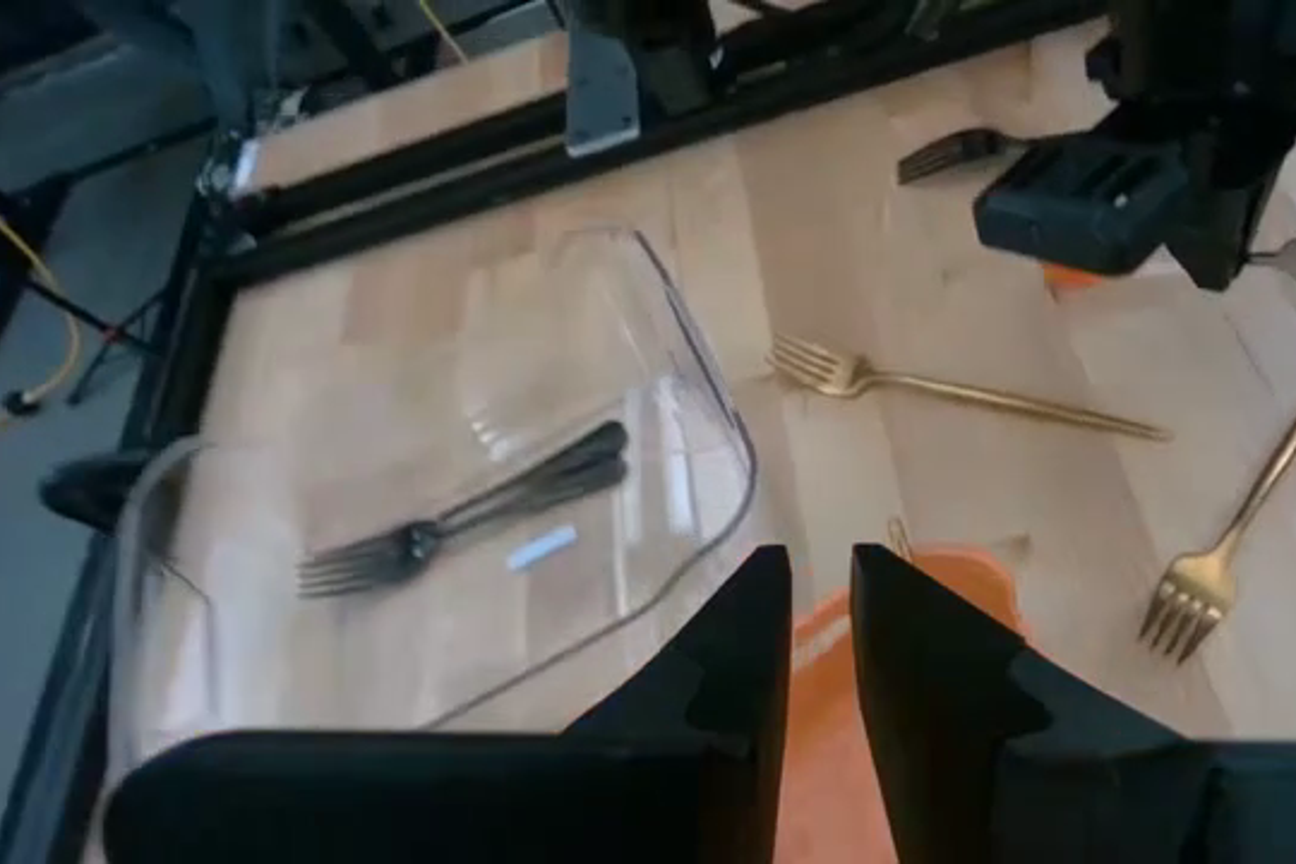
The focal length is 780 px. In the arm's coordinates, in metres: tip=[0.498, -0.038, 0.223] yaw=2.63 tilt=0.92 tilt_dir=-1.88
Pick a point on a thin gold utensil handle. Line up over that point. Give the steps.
Thin gold utensil handle: pixel (1290, 447)
Where the gripper would land: (932, 787)
Error right in the picture ≈ 0.157 m
Error up in the picture ≈ 0.118 m
Picture right, in the arm's axes = (cos(yaw), sin(yaw)) = (cos(2.63), sin(2.63)) = (-0.872, 0.490)
Picture up, in the arm's axes = (-sin(yaw), cos(yaw)) = (-0.490, -0.872)
Move = error right * picture right + error up * picture up = 0.157 * (-0.872, 0.490) + 0.118 * (-0.490, -0.872) = (-0.195, -0.026) m
Goal = tip + move = (0.498, -0.038) + (-0.195, -0.026) = (0.303, -0.064) m
Distance to move = sqrt((-0.195)^2 + (-0.026)^2) = 0.197 m
Lined up before moving (within 0.02 m)? 0.197 >= 0.02, so no
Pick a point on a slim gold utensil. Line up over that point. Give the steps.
Slim gold utensil: pixel (1198, 586)
Where the gripper would land: (932, 787)
Error right in the picture ≈ 0.109 m
Error up in the picture ≈ 0.065 m
Picture right, in the arm's axes = (cos(yaw), sin(yaw)) = (cos(2.63), sin(2.63)) = (-0.872, 0.490)
Picture up, in the arm's axes = (-sin(yaw), cos(yaw)) = (-0.490, -0.872)
Move = error right * picture right + error up * picture up = 0.109 * (-0.872, 0.490) + 0.065 * (-0.490, -0.872) = (-0.127, -0.003) m
Goal = tip + move = (0.498, -0.038) + (-0.127, -0.003) = (0.371, -0.041) m
Distance to move = sqrt((-0.127)^2 + (-0.003)^2) = 0.127 m
Lined up before moving (within 0.02 m)? 0.127 >= 0.02, so no
